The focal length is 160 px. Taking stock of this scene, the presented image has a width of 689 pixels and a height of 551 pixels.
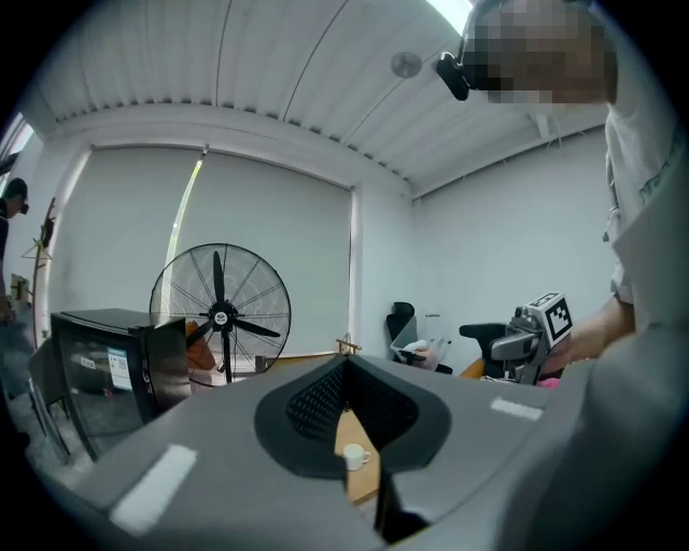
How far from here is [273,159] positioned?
1406 millimetres

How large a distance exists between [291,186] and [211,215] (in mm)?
848

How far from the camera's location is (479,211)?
1.59 m

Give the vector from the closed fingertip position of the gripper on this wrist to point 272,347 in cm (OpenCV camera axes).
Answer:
(-44.6, 36.4, 74.3)

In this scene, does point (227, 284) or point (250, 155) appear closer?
point (227, 284)

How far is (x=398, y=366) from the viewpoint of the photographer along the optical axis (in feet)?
0.27

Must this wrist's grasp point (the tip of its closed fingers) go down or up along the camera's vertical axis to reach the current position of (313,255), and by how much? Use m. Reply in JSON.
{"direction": "up", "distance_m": 0.260}

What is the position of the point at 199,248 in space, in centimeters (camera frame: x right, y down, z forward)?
(-76.3, -14.3, 65.9)

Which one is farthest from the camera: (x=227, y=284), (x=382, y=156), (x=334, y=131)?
(x=382, y=156)

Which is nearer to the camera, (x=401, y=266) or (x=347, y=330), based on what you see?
(x=347, y=330)

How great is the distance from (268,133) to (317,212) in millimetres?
977

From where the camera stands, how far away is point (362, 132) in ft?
4.73

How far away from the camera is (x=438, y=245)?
203.3 centimetres

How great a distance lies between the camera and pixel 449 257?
1899mm

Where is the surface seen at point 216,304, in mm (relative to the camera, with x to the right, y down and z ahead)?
(-683, 148, 706)

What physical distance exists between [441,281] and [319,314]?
1593 millimetres

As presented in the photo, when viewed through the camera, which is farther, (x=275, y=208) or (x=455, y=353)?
(x=455, y=353)

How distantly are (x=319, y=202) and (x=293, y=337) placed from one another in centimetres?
144.9

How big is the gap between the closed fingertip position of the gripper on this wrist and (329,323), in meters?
1.60

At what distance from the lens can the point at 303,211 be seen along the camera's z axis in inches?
63.56

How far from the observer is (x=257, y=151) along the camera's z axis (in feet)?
4.24

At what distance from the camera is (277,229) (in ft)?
4.80

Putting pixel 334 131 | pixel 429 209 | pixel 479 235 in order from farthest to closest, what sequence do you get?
pixel 429 209 > pixel 479 235 > pixel 334 131

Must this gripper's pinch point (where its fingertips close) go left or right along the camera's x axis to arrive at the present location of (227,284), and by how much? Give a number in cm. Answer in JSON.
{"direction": "left", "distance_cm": 65.6}

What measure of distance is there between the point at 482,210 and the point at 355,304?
190.5 centimetres

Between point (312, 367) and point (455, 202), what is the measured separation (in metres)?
2.53

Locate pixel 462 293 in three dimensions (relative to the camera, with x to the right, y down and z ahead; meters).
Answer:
(1.378, 0.212, 1.718)
